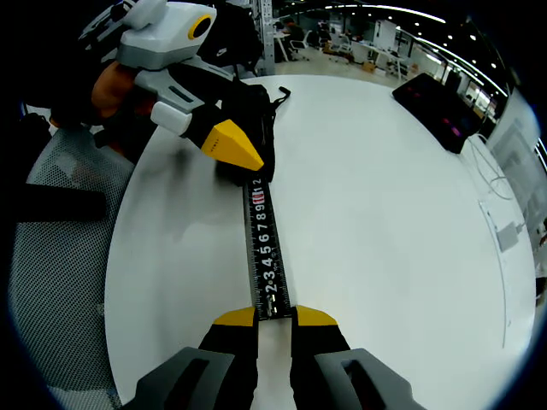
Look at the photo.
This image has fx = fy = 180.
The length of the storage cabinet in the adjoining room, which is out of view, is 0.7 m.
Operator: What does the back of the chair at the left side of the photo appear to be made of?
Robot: It appears to be made of a grey mesh fabric.
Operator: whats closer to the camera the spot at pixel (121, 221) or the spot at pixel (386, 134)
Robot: spot at pixel (121, 221)
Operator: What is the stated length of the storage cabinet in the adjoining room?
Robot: 0.7 m
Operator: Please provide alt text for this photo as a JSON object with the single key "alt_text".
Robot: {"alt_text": "A wide-angle view of grippers with yellow tips holding a black measuring tape with white numbers above a white table."}
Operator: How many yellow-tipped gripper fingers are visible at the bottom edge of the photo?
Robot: Two fingers.
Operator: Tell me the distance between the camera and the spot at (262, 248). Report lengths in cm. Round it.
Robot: 12
